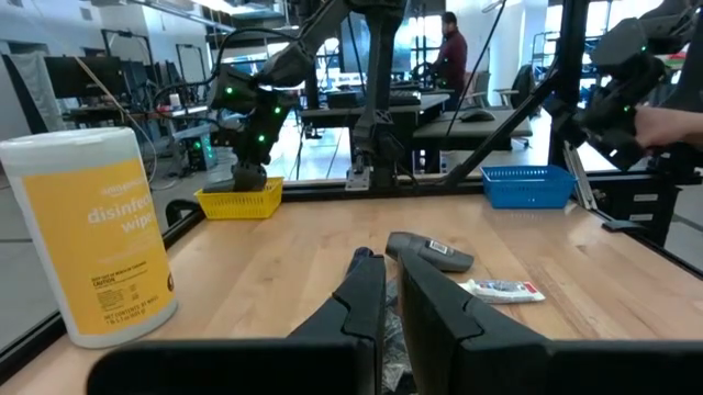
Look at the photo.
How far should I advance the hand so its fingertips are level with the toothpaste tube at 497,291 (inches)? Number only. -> 9.4
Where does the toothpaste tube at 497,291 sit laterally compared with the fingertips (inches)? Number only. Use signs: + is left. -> -5.8
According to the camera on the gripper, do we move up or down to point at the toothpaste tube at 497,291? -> down
